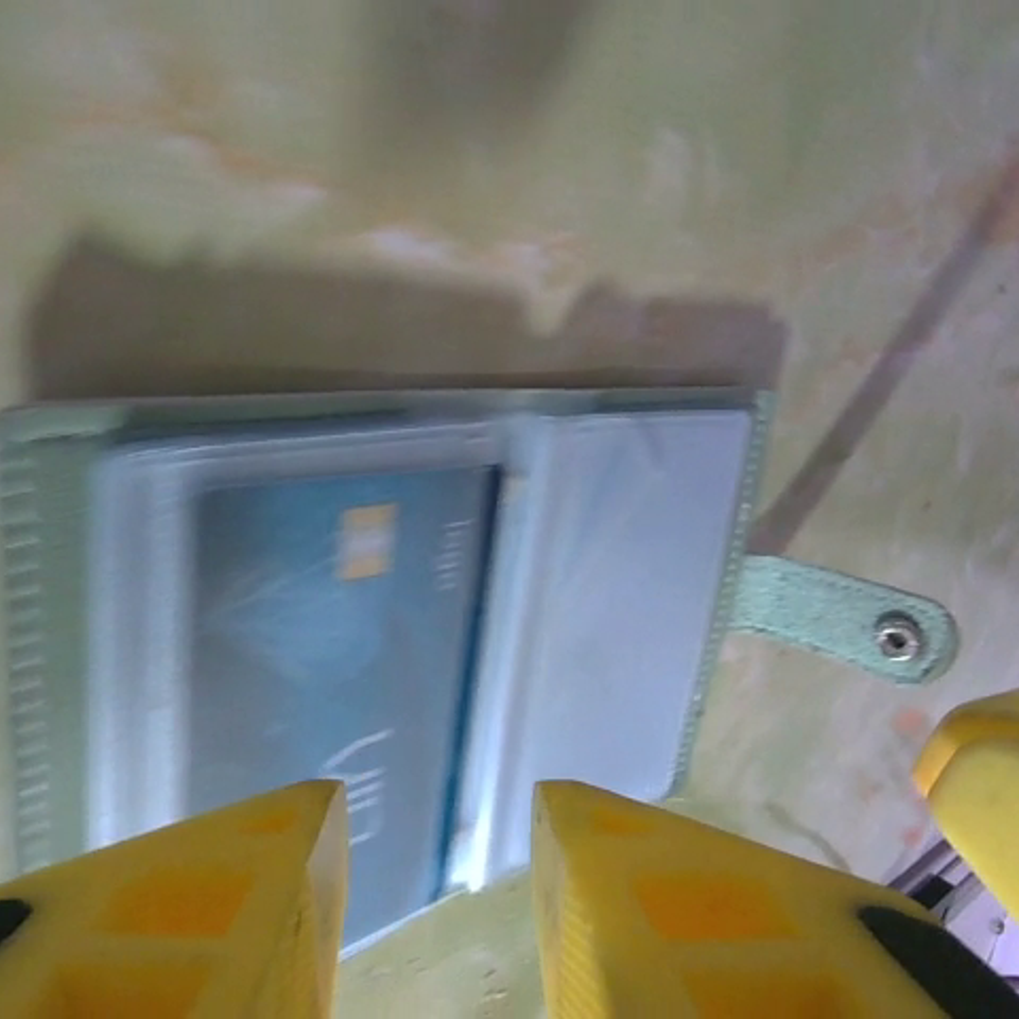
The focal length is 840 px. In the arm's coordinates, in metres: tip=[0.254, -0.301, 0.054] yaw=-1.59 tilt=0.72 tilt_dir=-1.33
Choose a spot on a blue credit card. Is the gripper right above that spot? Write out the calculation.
Blue credit card: at (336, 595)
Where the gripper would land: (299, 663)
Offset right in the picture ≈ 0.007 m
Offset up in the picture ≈ 0.009 m
Picture right, in the arm's axes = (cos(yaw), sin(yaw)) = (cos(-1.59), sin(-1.59)) = (-0.019, -1.000)
Picture up, in the arm's axes = (-sin(yaw), cos(yaw)) = (1.000, -0.019)
Move = offset right · picture right + offset up · picture up = 0.007 · (-0.019, -1.000) + 0.009 · (1.000, -0.019) = (0.009, -0.007) m
New position = tip + move = (0.254, -0.301) + (0.009, -0.007) = (0.263, -0.308) m
Length of the move = √(0.009² + (-0.007)²) = 0.011 m
Lined up (within 0.02 m)? 0.011 < 0.02, so yes
